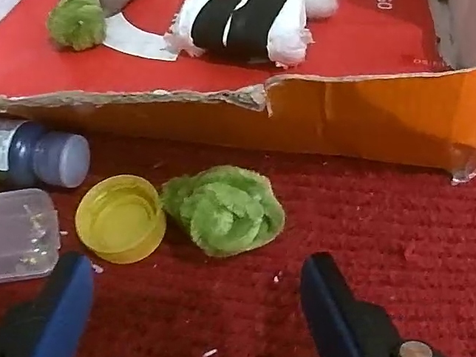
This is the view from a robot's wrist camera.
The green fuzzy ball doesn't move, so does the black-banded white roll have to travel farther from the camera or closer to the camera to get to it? closer
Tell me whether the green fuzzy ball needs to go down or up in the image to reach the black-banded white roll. up
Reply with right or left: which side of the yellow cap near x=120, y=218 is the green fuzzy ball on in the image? right
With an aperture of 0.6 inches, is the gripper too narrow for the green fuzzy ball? yes
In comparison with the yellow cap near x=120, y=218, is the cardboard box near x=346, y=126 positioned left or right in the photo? right
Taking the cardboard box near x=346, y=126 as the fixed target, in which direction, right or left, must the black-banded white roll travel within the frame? right
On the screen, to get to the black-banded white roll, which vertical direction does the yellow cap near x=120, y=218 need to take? up
